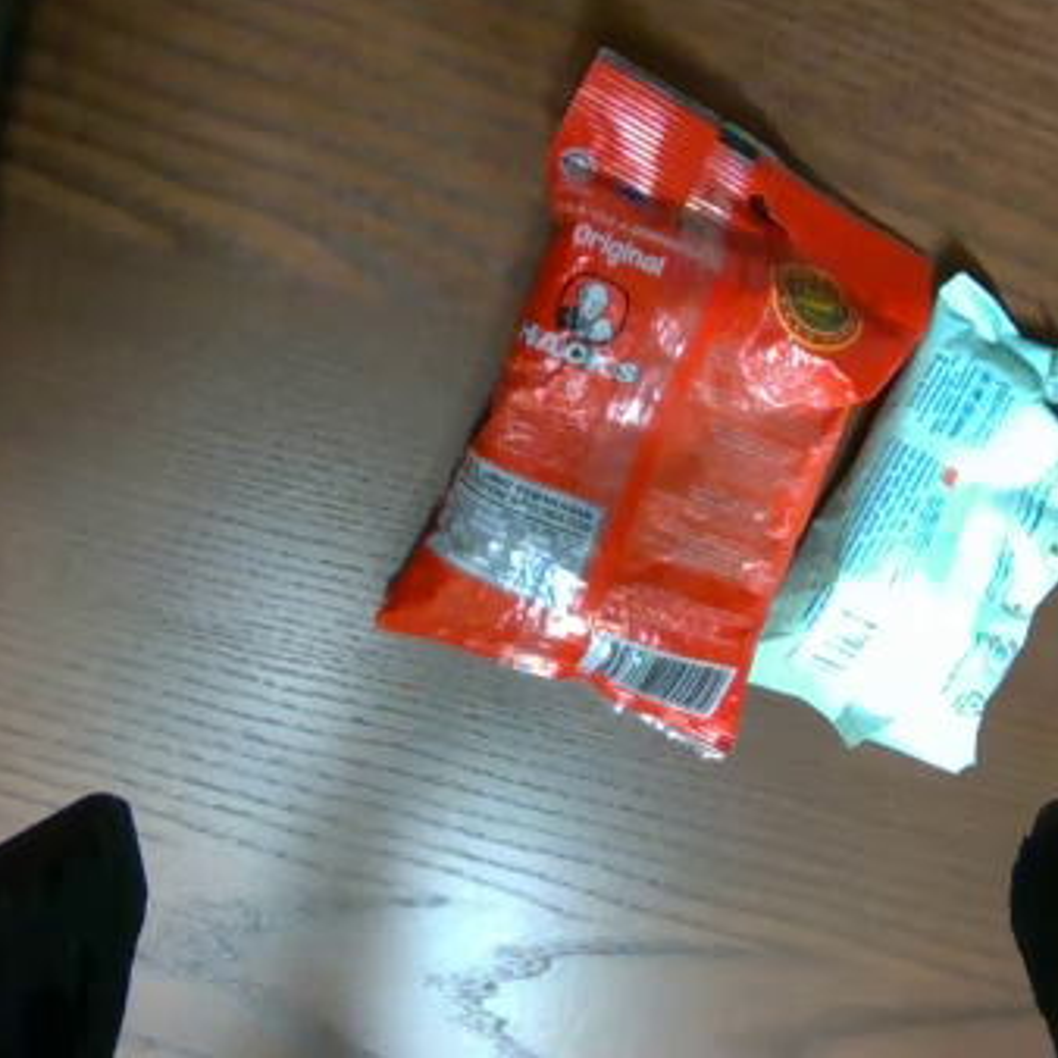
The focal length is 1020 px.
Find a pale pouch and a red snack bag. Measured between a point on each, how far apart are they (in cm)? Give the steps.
Pale pouch: pixel (1006, 464), depth ≈ 28.4 cm
Red snack bag: pixel (727, 311), depth ≈ 26.0 cm
Offset across the image ≈ 9.0 cm
Depth offset = 28.4 - 26.0 = 2.4 cm
Total distance = √(offset across the image² + depth offset²) = √(9.0² + 2.4²) = 9.3 cm
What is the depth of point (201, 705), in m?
0.309
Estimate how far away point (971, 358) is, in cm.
28.1
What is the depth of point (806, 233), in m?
0.274
